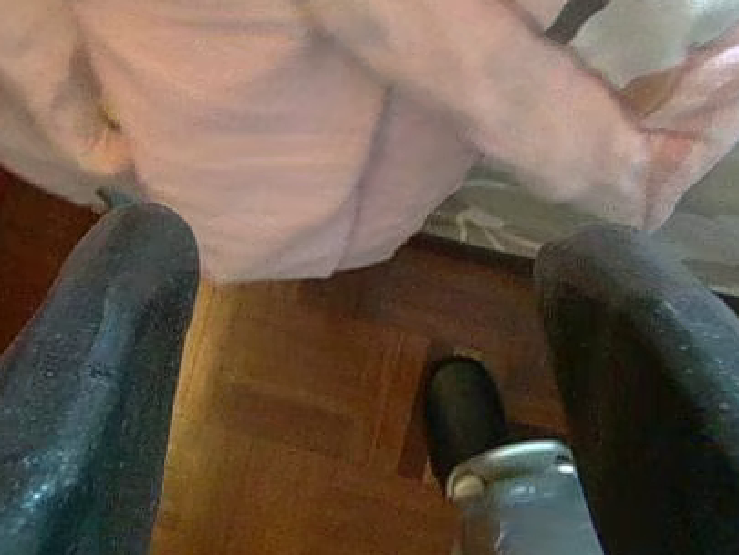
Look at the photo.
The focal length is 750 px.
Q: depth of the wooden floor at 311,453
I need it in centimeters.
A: 68.2
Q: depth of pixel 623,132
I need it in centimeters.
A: 25.2
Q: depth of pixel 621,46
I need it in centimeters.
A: 22.4
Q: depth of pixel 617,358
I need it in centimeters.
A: 8.1
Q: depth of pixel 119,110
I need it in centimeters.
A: 24.6
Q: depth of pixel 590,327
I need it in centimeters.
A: 8.9
